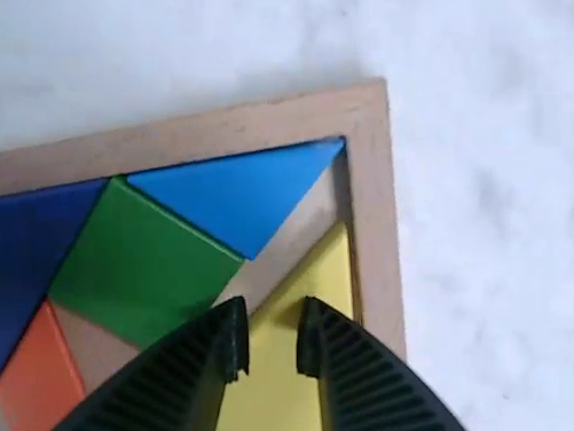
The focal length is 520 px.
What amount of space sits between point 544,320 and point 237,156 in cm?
9.0

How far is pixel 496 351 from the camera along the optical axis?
0.140m

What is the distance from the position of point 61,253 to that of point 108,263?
1.1 cm

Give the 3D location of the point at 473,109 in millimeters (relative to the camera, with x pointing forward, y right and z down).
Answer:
(117, 42, -24)

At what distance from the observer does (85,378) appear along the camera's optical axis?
5.55 inches

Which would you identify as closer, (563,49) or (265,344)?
(563,49)

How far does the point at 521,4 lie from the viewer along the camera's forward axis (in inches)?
4.30

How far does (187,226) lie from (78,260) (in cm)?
2.9

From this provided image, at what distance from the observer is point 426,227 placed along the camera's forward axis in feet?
0.420

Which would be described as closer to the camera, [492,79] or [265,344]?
[492,79]

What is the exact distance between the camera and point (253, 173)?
4.63 inches

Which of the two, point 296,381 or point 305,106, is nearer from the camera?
point 305,106

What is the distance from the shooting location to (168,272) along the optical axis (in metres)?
0.126

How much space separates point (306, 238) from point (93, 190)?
0.052 meters

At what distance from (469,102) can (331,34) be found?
3.4 cm

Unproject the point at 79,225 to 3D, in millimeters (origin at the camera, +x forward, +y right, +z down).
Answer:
(122, -49, 2)

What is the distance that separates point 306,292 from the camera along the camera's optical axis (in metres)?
0.132

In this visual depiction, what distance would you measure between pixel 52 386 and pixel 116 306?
3.3cm

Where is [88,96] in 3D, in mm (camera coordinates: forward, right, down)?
(120, -46, -27)

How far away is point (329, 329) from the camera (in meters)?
0.114

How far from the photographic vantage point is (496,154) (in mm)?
120
